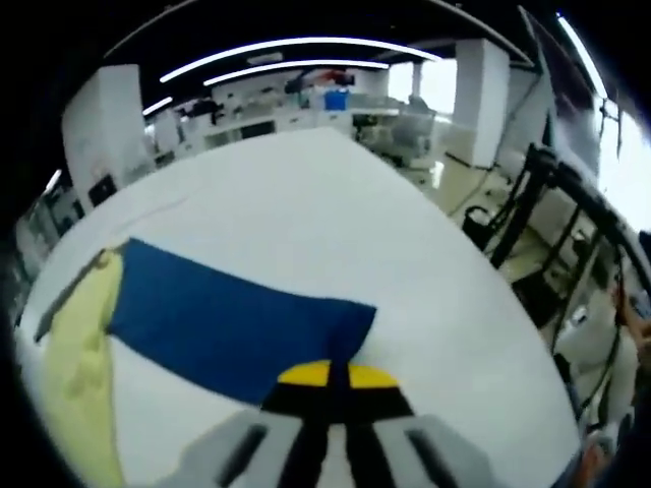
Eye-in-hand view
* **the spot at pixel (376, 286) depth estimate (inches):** 7.1
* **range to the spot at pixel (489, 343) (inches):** 5.2
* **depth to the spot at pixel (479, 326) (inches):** 5.6
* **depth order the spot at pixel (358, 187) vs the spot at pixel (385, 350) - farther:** spot at pixel (358, 187)
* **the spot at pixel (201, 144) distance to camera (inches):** 66.3
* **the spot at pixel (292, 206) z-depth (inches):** 10.7
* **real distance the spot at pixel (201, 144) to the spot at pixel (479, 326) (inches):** 98.9
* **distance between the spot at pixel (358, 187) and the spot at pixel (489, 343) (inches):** 10.2
